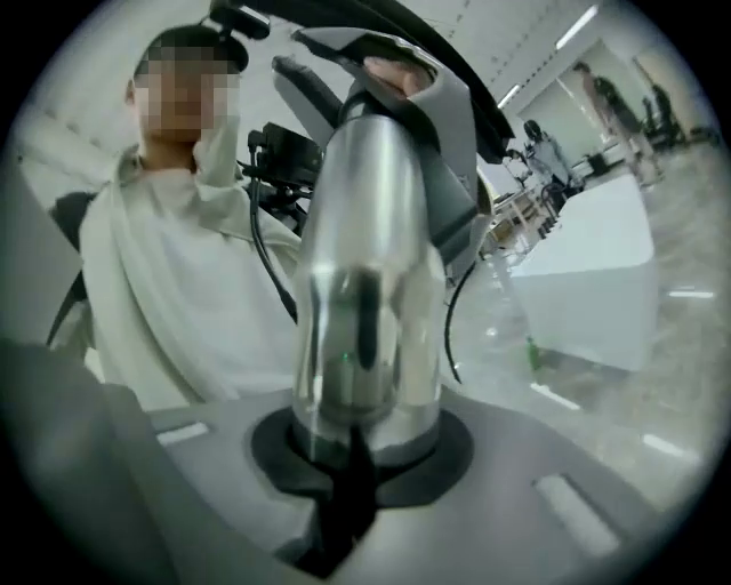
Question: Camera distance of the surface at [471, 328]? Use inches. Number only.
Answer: 63.2

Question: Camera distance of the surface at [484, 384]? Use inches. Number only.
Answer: 36.9

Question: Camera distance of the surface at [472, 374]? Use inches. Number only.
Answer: 43.0

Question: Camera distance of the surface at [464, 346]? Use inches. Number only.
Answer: 56.8

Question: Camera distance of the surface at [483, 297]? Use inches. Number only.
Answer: 75.5

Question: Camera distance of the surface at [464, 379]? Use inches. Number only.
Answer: 43.3

